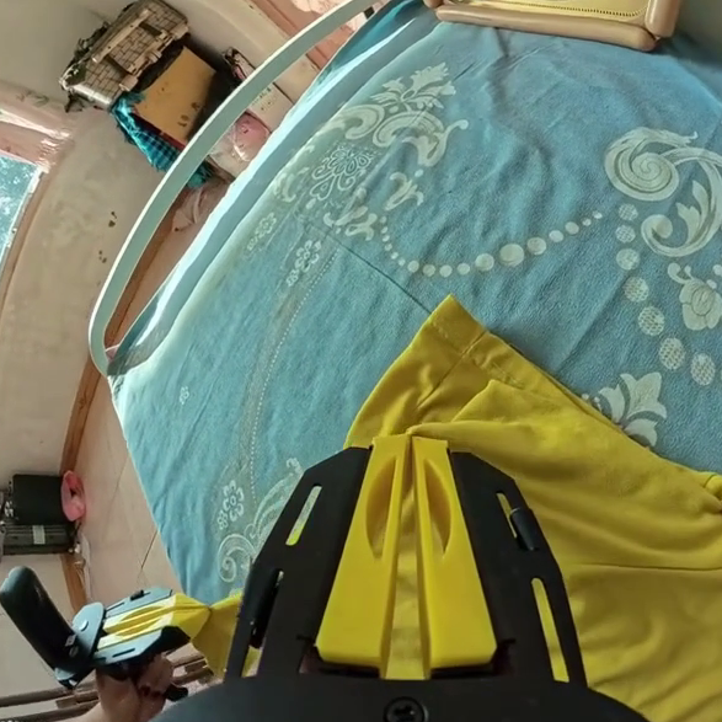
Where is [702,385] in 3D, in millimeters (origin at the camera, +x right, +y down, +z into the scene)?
(239, 0, 168)

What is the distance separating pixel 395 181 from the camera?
1.269 ft

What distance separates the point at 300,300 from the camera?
0.410 m

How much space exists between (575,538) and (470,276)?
22.8 centimetres

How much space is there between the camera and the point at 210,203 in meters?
2.192

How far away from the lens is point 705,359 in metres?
0.172

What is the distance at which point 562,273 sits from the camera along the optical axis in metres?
0.253

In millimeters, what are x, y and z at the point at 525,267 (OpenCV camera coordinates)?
(135, -85, 272)

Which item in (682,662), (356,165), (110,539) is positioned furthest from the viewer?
(110,539)

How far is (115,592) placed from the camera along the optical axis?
6.467ft

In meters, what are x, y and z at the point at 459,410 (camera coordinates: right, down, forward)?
(0.072, 0.035, 0.246)

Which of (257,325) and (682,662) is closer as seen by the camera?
(682,662)

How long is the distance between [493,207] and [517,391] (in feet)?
0.624

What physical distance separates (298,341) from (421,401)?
0.183 meters

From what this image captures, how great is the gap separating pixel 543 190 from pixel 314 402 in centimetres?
30.5

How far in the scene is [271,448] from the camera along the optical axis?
1.209 ft

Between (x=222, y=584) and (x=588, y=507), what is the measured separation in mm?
421

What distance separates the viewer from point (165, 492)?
1.547ft

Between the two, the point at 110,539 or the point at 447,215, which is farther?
the point at 110,539

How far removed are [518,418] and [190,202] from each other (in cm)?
274.5

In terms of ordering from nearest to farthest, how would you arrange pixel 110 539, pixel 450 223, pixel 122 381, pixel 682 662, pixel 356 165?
1. pixel 682 662
2. pixel 450 223
3. pixel 356 165
4. pixel 122 381
5. pixel 110 539

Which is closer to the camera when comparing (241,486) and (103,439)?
(241,486)

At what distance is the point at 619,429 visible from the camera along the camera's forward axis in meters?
0.187
